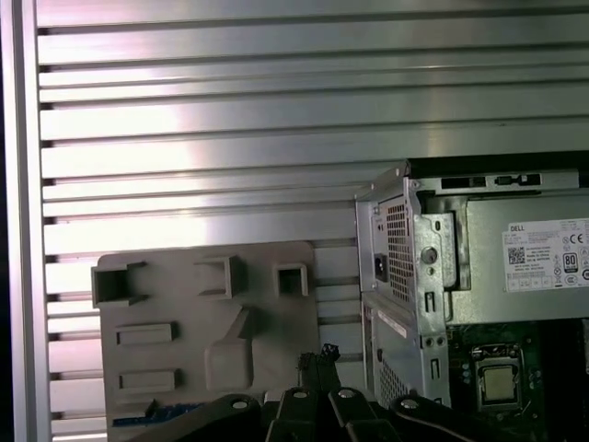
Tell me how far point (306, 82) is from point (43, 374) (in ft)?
1.321

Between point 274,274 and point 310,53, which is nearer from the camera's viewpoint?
point 274,274

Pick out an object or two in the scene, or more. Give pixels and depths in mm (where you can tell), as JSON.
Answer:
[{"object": "plate", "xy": [185, 305], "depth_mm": 366}, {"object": "thin bluish strip", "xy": [152, 419]}]

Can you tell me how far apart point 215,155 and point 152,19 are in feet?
0.524

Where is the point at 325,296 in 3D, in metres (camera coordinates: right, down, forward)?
(0.033, 0.073, 0.377)

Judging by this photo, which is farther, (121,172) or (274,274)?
(121,172)

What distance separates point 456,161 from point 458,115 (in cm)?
20.6

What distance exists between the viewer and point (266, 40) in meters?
0.383

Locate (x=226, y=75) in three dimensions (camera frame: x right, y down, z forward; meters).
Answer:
(-0.070, -0.158, 0.381)

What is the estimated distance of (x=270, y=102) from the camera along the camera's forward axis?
38.1cm

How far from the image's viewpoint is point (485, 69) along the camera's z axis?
15.25 inches

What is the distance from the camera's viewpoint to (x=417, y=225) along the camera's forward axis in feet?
0.688

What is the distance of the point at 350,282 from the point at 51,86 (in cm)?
37.3

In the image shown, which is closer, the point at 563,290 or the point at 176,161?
the point at 563,290

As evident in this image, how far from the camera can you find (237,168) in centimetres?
37.8

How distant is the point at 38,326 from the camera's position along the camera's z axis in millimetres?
367

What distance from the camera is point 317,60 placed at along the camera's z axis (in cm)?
38.3

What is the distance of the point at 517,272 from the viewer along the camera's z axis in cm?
22.3
